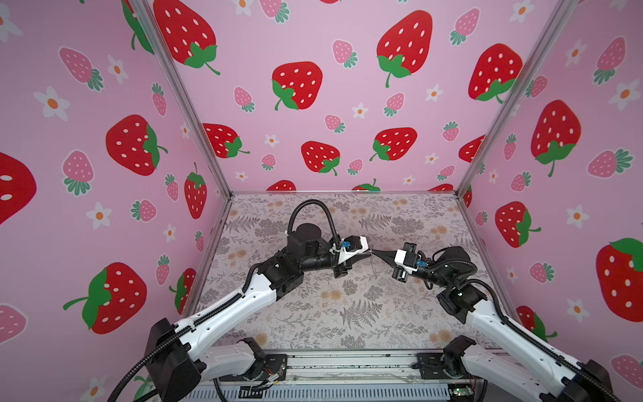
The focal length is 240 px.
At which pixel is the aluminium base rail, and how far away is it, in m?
(375, 376), 0.746 m
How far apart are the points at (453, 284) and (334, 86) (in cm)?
76.1
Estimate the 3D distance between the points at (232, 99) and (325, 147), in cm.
40.8
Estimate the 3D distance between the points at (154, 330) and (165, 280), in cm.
47.3
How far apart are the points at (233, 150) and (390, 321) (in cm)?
94.7
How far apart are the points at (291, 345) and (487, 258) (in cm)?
87.8
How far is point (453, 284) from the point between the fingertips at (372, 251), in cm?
20.6
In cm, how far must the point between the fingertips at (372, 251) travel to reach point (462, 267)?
21.6
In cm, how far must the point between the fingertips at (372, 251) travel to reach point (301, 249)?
21.9
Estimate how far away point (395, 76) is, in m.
0.860
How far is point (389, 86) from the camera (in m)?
0.889
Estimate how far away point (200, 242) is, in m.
1.031
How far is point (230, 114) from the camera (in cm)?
95.5
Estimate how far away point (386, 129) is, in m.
1.026
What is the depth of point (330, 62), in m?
0.829
